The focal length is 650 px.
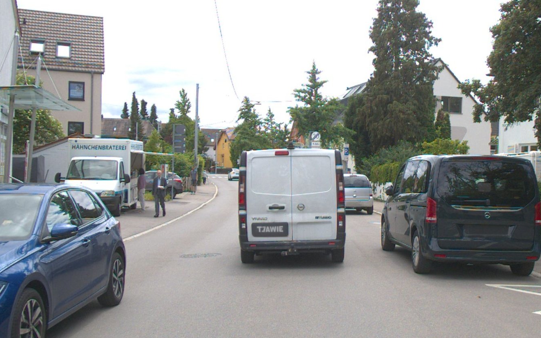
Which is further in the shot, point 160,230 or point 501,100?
point 160,230

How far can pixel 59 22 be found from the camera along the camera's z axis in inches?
2045

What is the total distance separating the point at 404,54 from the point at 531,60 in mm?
30598

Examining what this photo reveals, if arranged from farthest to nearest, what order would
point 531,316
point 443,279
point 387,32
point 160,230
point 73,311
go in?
point 387,32 → point 160,230 → point 443,279 → point 531,316 → point 73,311

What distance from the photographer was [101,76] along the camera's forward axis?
1923 inches

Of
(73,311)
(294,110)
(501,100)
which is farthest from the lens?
(294,110)

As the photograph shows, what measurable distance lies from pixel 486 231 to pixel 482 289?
1.19 m

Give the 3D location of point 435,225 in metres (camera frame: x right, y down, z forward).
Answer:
(2.48, 0.81, 9.70)

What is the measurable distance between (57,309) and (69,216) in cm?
103

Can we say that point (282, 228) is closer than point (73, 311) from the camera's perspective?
No

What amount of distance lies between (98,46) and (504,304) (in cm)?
4716

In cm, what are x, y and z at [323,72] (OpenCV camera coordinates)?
(352, -611, 4344)

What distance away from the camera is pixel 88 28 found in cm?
5206

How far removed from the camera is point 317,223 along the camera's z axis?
35.0ft

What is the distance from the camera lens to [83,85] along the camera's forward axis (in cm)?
4868

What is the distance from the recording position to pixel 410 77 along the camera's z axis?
4452cm

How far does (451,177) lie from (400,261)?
5.58 ft

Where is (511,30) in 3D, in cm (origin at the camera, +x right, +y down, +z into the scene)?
(559, -306, 1482)

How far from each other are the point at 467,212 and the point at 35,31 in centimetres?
4677

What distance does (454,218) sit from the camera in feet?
31.8

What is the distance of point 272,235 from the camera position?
10.7m

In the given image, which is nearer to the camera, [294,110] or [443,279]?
[443,279]

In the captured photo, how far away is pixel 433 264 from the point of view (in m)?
10.0
